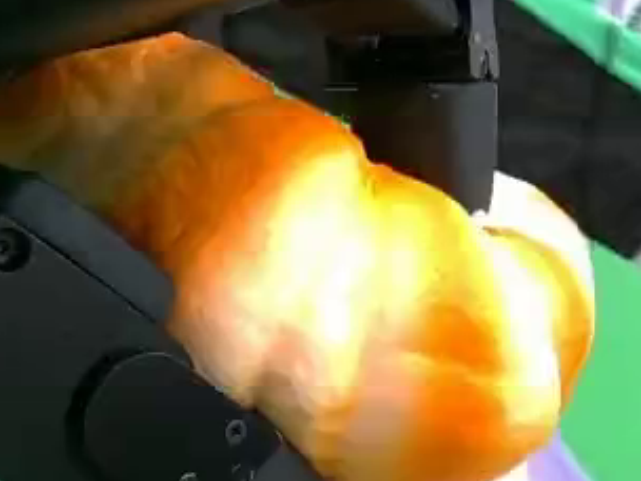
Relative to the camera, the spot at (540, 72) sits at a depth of 0.957 metres.
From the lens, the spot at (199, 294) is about 0.097 metres away.
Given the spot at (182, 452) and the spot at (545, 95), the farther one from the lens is the spot at (545, 95).
